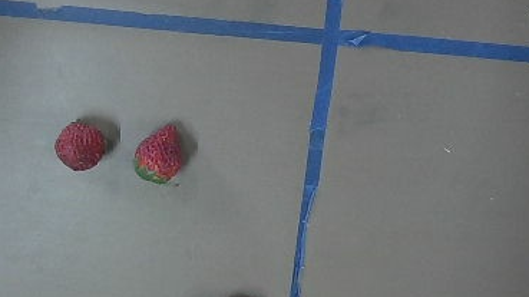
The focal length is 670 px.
1. width of the strawberry at column 82, row 142?
I'd estimate 3.0 centimetres.
2. How much distance separates the camera from the strawberry at column 82, row 142?
Somewhere near 42.1 centimetres.
